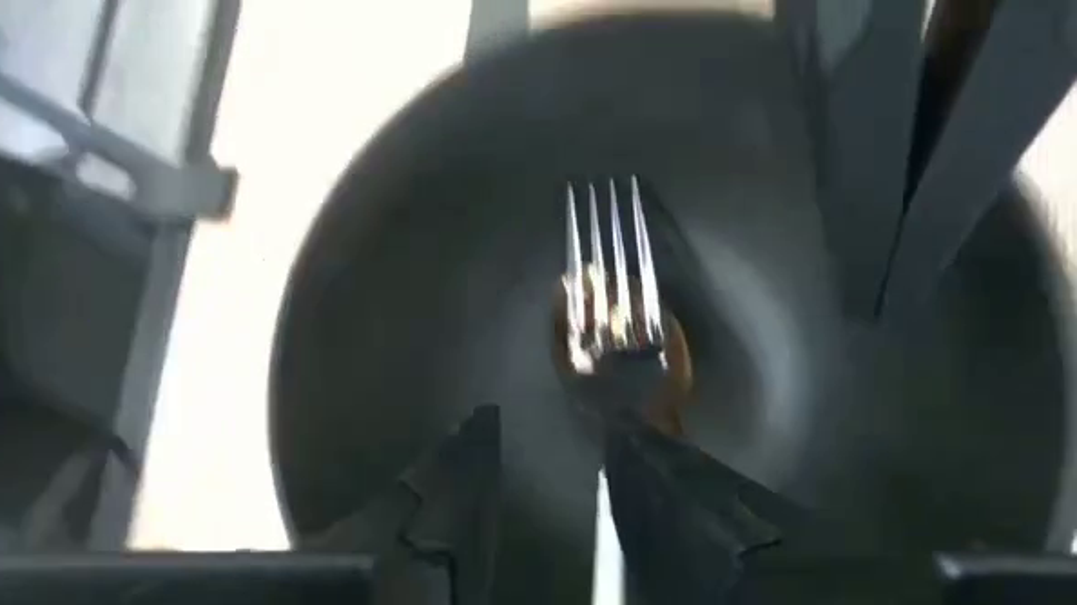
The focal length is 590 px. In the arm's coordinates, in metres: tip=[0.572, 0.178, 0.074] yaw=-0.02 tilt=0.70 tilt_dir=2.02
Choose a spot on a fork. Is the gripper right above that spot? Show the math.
Fork: pixel (615, 297)
Spot straight below the gripper: (624, 447)
Offset right in the image ≈ 0.004 m
Offset up in the image ≈ 0.039 m
Image right, in the arm's axes = (cos(yaw), sin(yaw)) = (cos(-0.02), sin(-0.02)) = (1.000, -0.020)
Image up, in the arm's axes = (-sin(yaw), cos(yaw)) = (0.020, 1.000)
Move = offset right × image right + offset up × image up = 0.004 × (1.000, -0.020) + 0.039 × (0.020, 1.000) = (0.005, 0.039) m
New position = tip + move = (0.572, 0.178) + (0.005, 0.039) = (0.577, 0.217) m
Distance to move = √(0.005² + 0.039²) = 0.039 m
Lined up (within 0.02 m)? 0.039 ≥ 0.02, so no
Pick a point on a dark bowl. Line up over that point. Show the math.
Dark bowl: pixel (370, 326)
Spot straight below the gripper: (624, 447)
Offset right in the image ≈ -0.056 m
Offset up in the image ≈ 0.030 m
Image right, in the arm's axes = (cos(yaw), sin(yaw)) = (cos(-0.02), sin(-0.02)) = (1.000, -0.020)
Image up, in the arm's axes = (-sin(yaw), cos(yaw)) = (0.020, 1.000)
Move = offset right × image right + offset up × image up = -0.056 × (1.000, -0.020) + 0.030 × (0.020, 1.000) = (-0.055, 0.031) m
New position = tip + move = (0.572, 0.178) + (-0.055, 0.031) = (0.517, 0.209) m
Distance to move = √((-0.055)² + 0.031²) = 0.063 m
Lined up before moving (within 0.02 m)? 0.063 ≥ 0.02, so no
